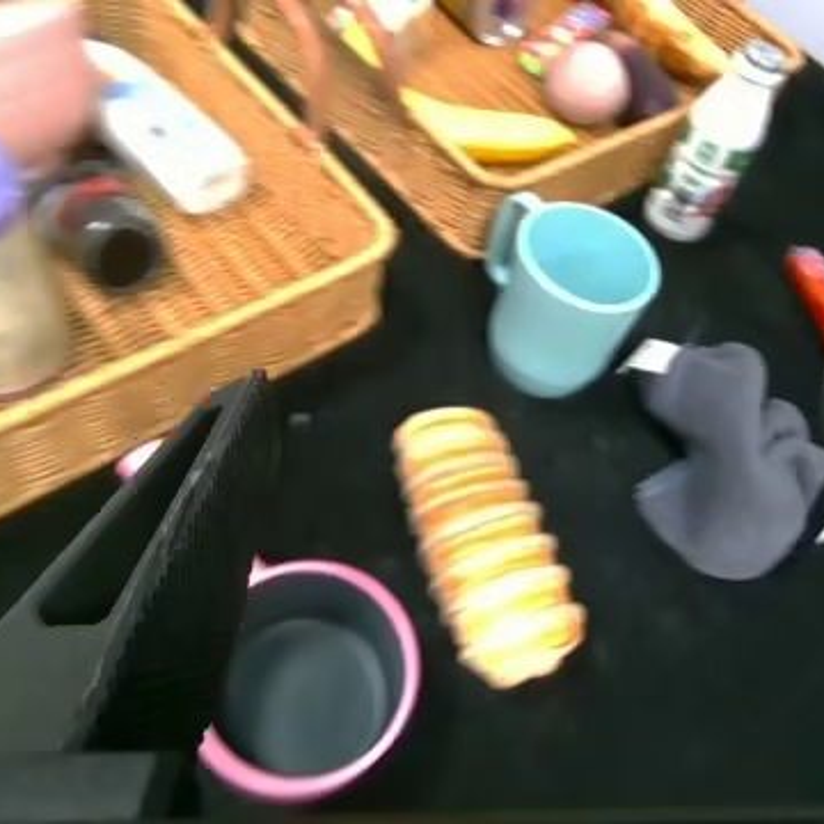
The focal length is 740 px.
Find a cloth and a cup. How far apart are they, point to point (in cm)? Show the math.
Cloth: at (724, 504), depth ≈ 40.8 cm
Cup: at (573, 264), depth ≈ 43.8 cm
Difference in the image plane ≈ 16.0 cm
Depth difference = 43.8 − 40.8 = 3.0 cm
Total distance = √(difference in the image plane² + depth difference²) = √(16.0² + 3.0²) = 16.3 cm
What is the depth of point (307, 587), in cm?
32.3
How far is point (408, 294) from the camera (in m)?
0.476
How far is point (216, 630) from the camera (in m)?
0.098
